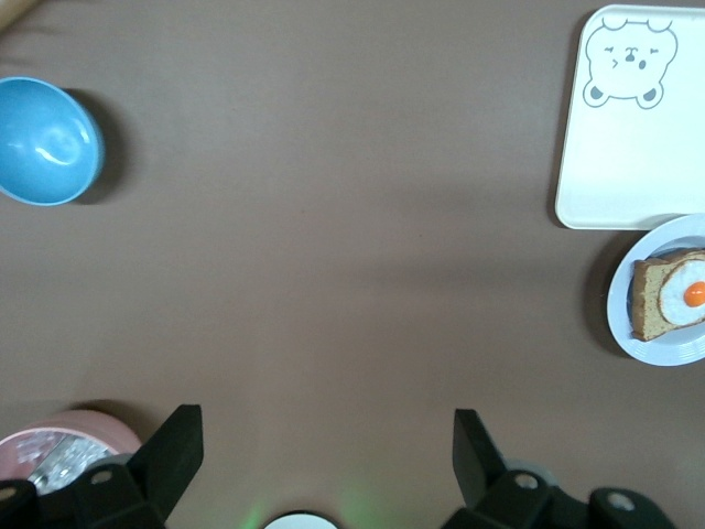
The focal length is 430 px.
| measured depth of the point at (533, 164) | 555 mm |
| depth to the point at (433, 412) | 645 mm |
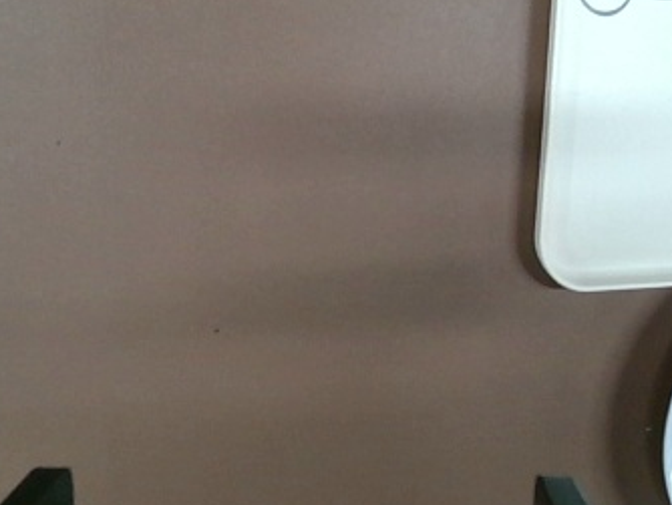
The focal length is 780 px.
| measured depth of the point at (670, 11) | 431 mm |
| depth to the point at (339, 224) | 414 mm |
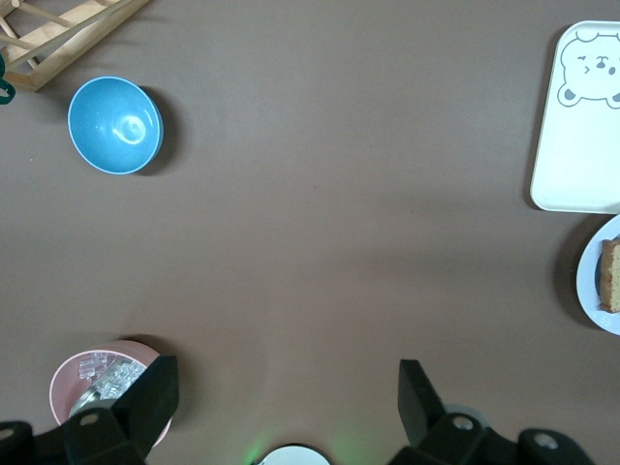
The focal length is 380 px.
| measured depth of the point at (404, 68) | 551 mm |
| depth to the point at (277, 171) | 592 mm |
